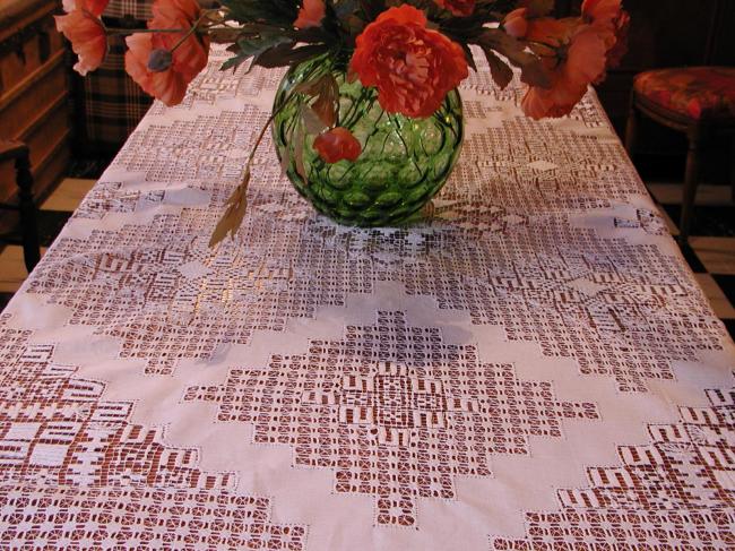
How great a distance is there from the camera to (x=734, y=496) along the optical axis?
3.02ft

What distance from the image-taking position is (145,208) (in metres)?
1.45

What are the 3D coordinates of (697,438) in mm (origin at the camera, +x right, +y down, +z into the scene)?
(343, 169, 999)

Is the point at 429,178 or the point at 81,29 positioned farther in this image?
the point at 429,178

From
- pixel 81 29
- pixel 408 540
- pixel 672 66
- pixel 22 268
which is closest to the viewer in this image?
pixel 408 540

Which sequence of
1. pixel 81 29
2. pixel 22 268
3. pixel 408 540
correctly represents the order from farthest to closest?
pixel 22 268 → pixel 81 29 → pixel 408 540

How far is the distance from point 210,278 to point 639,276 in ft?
1.90

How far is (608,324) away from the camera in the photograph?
1.20 meters

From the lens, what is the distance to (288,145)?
3.96 ft

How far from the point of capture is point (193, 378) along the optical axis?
1.07m

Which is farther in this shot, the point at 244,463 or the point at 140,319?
the point at 140,319

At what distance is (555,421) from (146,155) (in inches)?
35.4

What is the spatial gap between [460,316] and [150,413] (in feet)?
1.34

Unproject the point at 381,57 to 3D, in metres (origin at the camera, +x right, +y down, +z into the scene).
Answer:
(0.01, -0.23, 1.01)

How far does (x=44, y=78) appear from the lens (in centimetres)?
318

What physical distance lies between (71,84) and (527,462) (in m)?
2.86

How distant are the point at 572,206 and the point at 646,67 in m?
2.15

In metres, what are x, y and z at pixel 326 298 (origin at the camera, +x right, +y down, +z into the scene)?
(-0.05, 0.03, 1.24)

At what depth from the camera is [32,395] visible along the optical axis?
1030 millimetres

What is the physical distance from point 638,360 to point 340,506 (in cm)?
43

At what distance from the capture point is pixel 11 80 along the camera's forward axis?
288 centimetres

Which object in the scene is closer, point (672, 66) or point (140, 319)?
point (140, 319)

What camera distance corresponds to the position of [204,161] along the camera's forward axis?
5.28 ft
